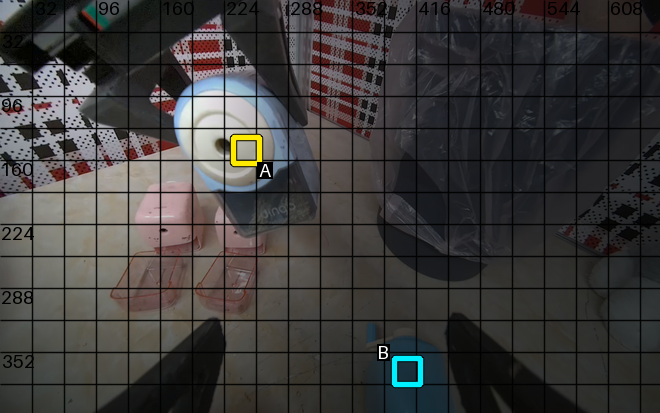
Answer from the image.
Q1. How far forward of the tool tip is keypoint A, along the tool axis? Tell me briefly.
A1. Around 0.053 m forward.

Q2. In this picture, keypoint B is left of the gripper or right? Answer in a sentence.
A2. Pretty sure it's right.

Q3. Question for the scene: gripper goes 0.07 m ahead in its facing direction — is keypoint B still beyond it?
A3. No

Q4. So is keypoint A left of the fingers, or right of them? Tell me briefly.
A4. Left, no doubt.

